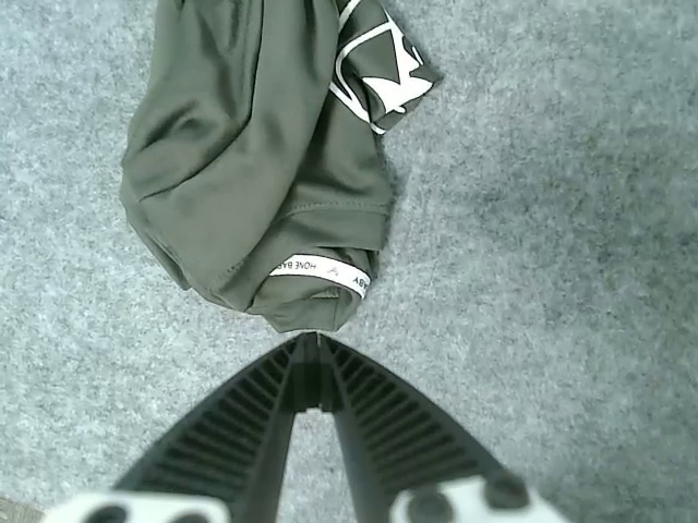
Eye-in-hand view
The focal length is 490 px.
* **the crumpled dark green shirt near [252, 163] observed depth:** 21.3 centimetres.
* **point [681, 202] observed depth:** 23.1 centimetres.
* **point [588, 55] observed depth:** 23.2 centimetres.
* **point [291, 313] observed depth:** 25.4 centimetres.
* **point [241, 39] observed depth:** 21.5 centimetres.
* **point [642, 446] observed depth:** 23.9 centimetres.
